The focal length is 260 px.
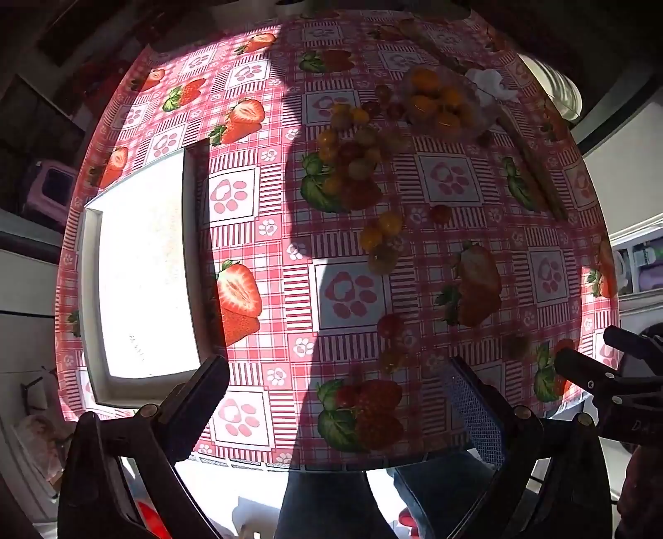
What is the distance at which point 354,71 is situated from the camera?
28.7 centimetres

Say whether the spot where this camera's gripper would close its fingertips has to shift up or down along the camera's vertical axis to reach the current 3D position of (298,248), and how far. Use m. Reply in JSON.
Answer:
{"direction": "up", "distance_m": 0.068}

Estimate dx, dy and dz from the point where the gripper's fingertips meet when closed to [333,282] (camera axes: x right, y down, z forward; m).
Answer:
(0.000, -0.035, 0.115)

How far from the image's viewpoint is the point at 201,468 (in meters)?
0.75

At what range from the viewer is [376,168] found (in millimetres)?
262

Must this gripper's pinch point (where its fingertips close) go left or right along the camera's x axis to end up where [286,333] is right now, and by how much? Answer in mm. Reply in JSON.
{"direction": "left", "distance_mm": 45}

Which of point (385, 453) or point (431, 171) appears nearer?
point (385, 453)

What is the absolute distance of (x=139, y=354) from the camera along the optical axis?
0.781 feet

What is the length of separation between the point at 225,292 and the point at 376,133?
0.786ft

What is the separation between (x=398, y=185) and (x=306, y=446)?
291mm

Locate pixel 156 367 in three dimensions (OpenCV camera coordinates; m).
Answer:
(-0.209, 0.100, 0.236)

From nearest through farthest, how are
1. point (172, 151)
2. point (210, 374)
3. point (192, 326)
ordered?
point (210, 374) → point (192, 326) → point (172, 151)

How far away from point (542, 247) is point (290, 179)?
319mm

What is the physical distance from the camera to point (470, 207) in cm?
25.0

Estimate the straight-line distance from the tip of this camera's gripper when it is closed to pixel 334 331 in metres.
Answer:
0.11

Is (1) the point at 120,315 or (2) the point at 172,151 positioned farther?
(2) the point at 172,151

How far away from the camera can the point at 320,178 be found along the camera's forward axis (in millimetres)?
262

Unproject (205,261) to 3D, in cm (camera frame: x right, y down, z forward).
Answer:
(-14.0, -2.3, 25.4)

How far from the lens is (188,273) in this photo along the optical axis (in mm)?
221

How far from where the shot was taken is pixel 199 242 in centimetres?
25.8

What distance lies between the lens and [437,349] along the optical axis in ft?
0.76

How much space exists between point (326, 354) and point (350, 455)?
0.361 feet

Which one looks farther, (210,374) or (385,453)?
(385,453)

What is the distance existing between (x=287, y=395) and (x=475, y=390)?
0.20 metres

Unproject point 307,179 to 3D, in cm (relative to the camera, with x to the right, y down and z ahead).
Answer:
(-2.9, -11.3, 26.2)

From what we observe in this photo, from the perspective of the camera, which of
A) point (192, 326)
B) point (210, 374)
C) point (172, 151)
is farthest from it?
point (172, 151)

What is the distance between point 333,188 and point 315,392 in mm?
206
